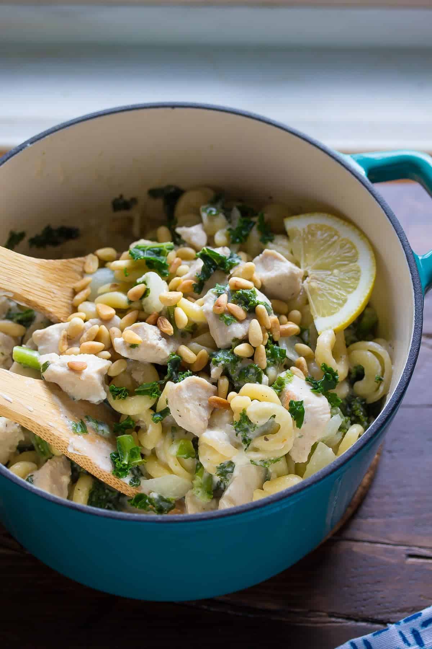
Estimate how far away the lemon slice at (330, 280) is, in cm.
85.5
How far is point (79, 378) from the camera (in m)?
0.801
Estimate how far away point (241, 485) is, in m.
0.793
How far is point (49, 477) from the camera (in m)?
0.805
